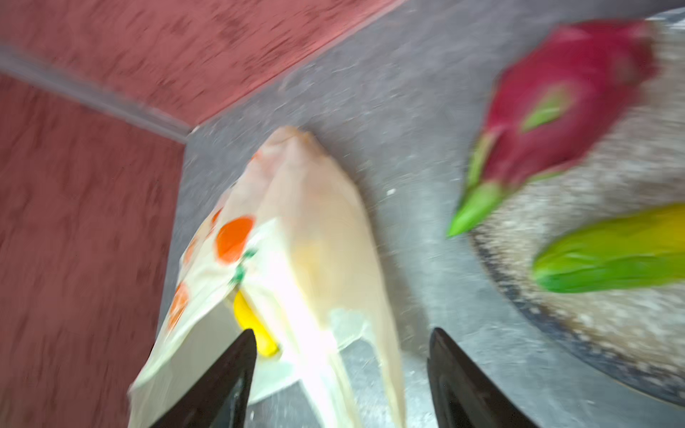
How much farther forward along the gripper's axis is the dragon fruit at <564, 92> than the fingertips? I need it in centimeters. 11.6 centimeters ahead.
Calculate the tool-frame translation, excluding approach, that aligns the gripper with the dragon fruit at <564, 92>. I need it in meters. The gripper should go 0.152 meters to the right and 0.081 meters up.
